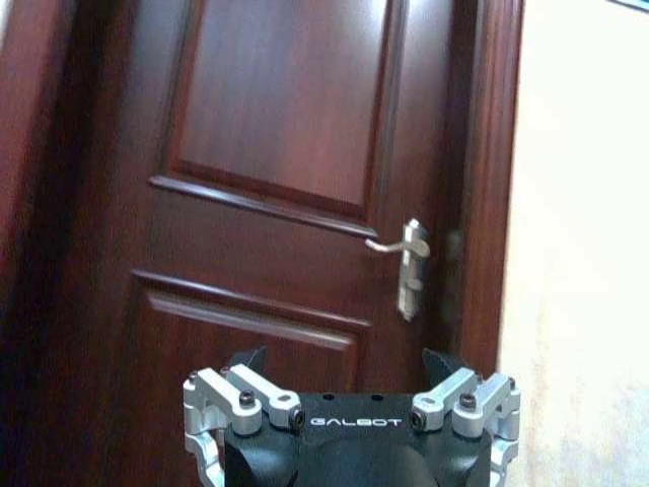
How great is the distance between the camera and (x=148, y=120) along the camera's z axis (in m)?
0.635

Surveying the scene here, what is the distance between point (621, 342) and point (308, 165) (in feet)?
2.062

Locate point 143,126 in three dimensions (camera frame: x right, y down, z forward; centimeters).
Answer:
(-35.6, -17.4, 63.3)

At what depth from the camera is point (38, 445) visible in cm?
56.2

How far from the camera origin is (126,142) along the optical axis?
2.054 ft

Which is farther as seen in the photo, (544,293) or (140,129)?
(140,129)

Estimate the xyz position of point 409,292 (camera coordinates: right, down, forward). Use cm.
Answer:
(15.7, 6.7, 64.2)

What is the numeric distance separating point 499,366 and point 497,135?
303mm

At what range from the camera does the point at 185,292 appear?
0.614 meters

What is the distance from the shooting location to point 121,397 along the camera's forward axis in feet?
1.922

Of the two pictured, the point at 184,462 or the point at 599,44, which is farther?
the point at 599,44

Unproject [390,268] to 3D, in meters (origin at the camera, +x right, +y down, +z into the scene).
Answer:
(0.124, 0.032, 0.658)

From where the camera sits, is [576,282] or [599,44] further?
[599,44]

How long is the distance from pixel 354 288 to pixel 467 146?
29.0cm

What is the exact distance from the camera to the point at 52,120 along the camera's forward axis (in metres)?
0.527

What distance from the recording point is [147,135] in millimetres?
632

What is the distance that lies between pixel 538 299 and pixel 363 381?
0.335 metres

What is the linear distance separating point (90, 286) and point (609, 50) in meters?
1.045

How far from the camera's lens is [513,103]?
0.589m

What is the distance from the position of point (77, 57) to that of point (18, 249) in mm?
256

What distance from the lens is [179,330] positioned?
60.8 cm
